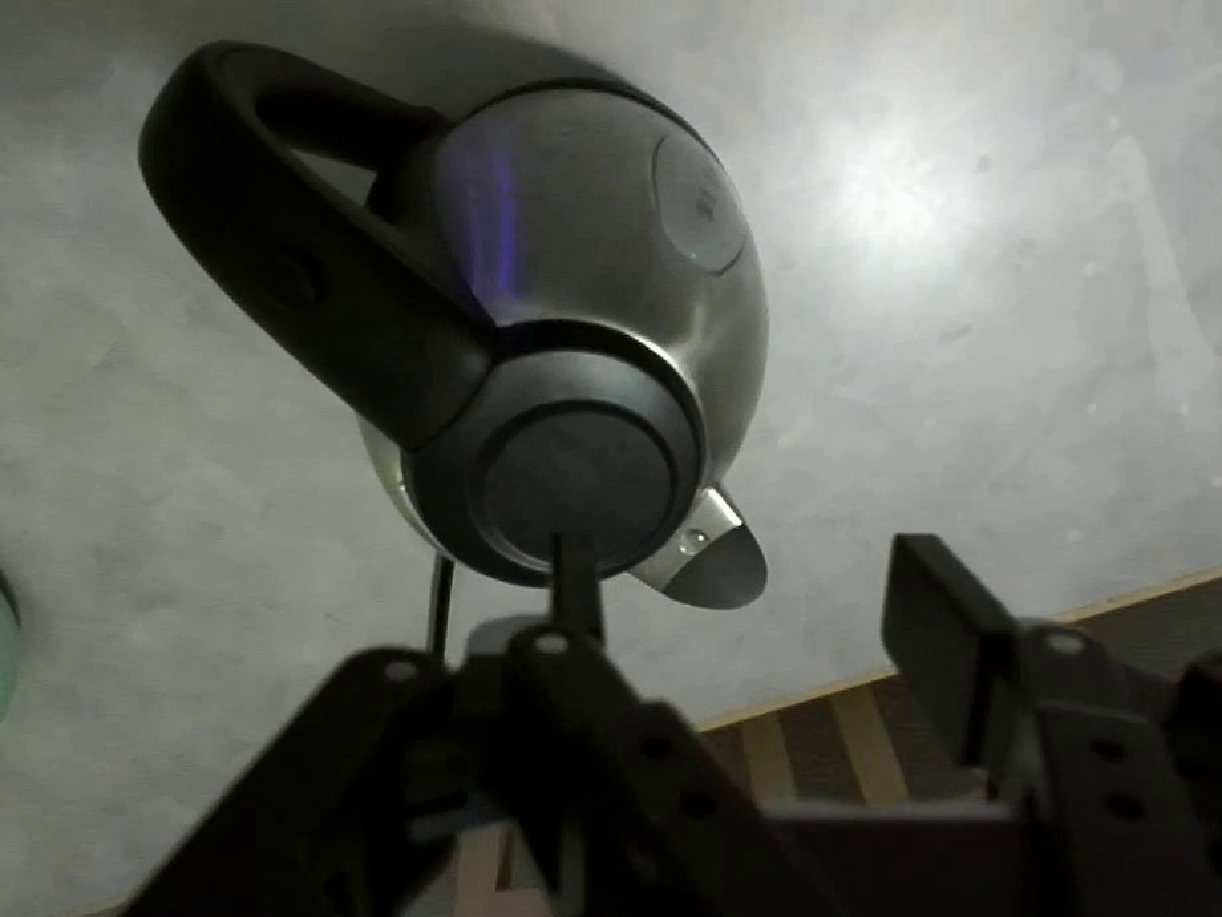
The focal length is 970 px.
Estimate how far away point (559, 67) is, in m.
0.418
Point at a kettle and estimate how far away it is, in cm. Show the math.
Position in the image: (523, 310)
Edge pixels: (236, 300), (765, 355)
Size in pixels = sqrt((765 - 236)**2 + (355 - 300)**2) = 532 px
Real size ~ 14.7 cm
Distance = focal length * real size / size in pixels = 970 * 14.7 / 532 = 26.8 cm
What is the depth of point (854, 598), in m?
0.532
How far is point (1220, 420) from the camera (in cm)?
47.4
